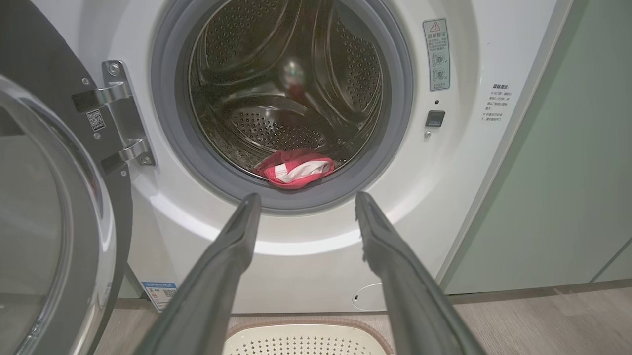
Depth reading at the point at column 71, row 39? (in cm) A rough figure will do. 25 centimeters
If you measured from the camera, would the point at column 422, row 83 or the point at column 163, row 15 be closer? the point at column 163, row 15
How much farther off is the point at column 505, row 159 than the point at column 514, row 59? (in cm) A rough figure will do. 8 centimeters
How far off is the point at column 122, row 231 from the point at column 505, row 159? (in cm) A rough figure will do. 55 centimeters
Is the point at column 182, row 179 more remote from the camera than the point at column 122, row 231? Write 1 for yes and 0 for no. 1
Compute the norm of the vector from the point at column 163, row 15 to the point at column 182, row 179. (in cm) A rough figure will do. 22 centimeters
